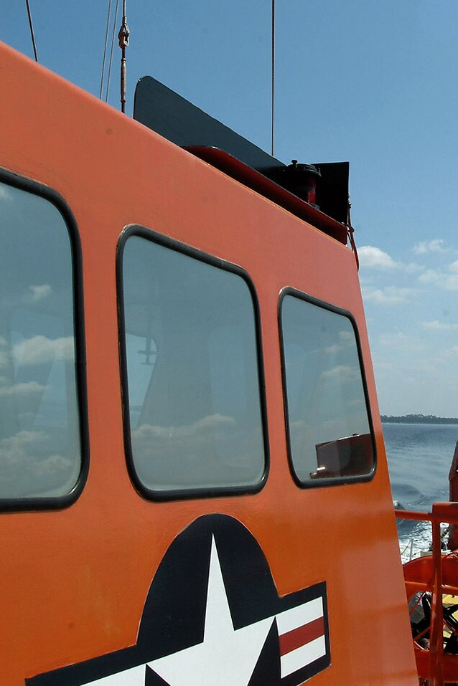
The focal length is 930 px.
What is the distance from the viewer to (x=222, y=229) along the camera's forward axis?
300cm

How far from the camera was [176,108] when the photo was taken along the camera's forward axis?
3.33 meters

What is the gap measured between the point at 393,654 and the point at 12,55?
3.19 metres

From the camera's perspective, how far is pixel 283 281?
341 cm

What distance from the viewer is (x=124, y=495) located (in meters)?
2.37

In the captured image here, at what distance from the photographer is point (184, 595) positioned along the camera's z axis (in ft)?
8.49

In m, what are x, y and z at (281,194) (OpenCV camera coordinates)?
(0.21, -0.59, 3.66)

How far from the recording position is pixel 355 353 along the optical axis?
13.6 ft

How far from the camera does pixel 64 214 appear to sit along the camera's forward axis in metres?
2.24

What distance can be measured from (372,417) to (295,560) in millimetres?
1151

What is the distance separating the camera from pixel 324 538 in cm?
355

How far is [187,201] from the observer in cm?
280

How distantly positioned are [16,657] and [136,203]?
114cm

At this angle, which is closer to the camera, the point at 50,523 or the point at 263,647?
the point at 50,523

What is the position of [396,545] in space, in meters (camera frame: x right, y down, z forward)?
(0.77, 0.92, 4.40)

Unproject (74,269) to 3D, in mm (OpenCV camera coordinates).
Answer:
(-367, -180, 2251)

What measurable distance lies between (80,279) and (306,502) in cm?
150

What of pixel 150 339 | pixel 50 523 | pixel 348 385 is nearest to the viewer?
pixel 50 523

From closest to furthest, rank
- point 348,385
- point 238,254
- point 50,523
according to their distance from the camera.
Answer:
point 50,523 → point 238,254 → point 348,385

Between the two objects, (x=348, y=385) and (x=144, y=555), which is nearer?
(x=144, y=555)

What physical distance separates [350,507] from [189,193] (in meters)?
1.64

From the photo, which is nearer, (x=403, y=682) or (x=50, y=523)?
(x=50, y=523)

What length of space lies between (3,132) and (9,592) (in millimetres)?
963
